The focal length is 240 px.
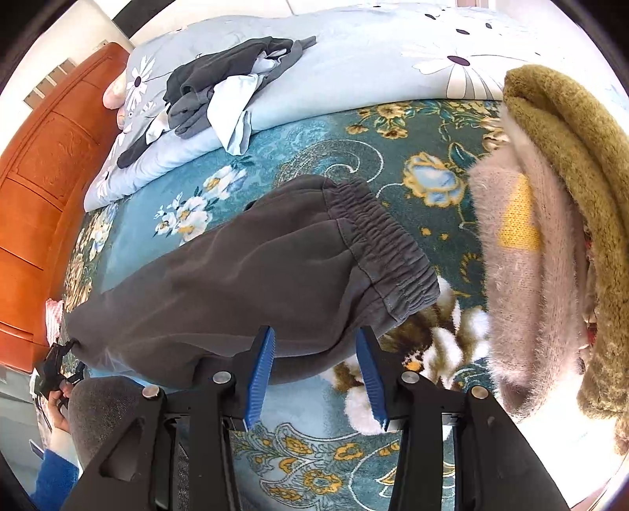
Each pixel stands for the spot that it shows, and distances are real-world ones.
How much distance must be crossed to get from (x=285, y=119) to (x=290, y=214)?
0.237 meters

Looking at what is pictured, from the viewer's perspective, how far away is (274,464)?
19.1 cm

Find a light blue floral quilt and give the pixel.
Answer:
(374, 59)

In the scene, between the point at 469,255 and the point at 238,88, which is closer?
the point at 469,255

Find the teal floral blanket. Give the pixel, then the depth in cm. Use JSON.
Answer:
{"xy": [334, 472], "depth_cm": 17.3}

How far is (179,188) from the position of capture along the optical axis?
0.412m

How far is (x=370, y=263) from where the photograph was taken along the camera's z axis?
0.169m

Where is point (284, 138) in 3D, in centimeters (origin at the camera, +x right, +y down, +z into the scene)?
(-4.8, -21.3, 34.7)

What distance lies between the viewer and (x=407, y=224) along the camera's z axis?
234 millimetres

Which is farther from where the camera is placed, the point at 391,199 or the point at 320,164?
the point at 320,164

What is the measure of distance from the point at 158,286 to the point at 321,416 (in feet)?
0.768

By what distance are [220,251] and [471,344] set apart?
260 millimetres

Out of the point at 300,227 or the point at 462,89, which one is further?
the point at 462,89

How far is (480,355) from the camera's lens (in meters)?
0.169

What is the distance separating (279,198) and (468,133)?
0.903 ft

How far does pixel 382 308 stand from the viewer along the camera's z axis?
15.6cm

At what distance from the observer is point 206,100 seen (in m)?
0.340

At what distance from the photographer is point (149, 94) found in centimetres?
56.2

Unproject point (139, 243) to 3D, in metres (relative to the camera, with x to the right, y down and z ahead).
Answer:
(-0.361, -0.056, 0.405)
